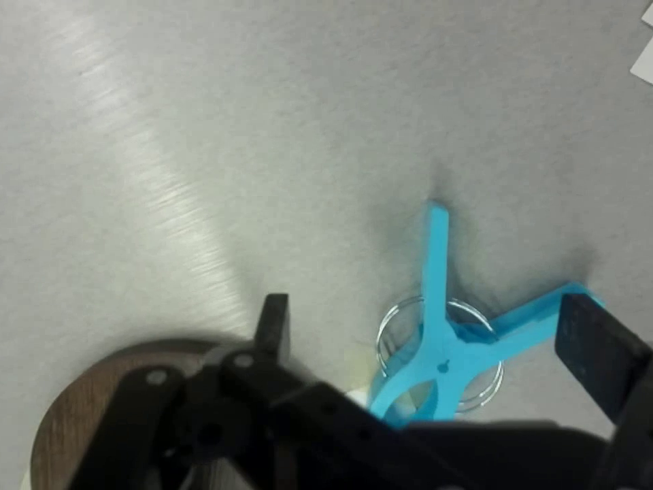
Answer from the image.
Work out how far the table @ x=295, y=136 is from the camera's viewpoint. 20.9 cm.
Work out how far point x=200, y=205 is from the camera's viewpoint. 22.1 cm.
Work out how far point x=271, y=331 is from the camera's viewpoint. 13.1 cm.
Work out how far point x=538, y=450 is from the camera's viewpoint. 9.0 cm.
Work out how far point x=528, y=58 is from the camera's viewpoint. 19.3 cm.
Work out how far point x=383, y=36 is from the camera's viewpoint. 19.6 cm.
